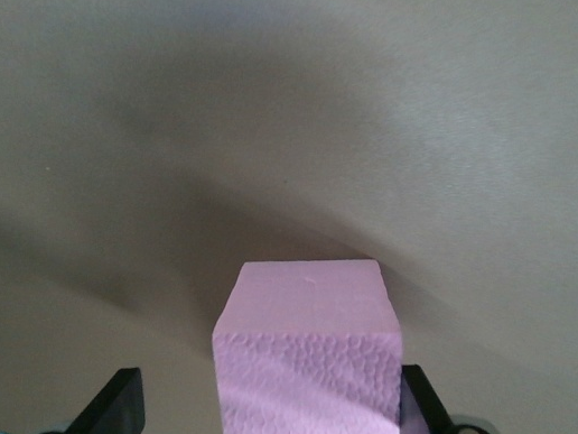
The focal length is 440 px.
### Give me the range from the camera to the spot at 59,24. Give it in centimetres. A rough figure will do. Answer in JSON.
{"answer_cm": 18}

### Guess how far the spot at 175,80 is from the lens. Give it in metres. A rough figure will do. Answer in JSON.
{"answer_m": 0.18}

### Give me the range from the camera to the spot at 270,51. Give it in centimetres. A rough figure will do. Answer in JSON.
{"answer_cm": 17}

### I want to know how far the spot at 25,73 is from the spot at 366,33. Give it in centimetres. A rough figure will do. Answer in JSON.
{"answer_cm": 14}

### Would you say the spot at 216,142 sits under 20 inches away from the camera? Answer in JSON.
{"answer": true}

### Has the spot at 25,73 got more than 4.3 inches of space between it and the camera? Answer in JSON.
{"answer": true}

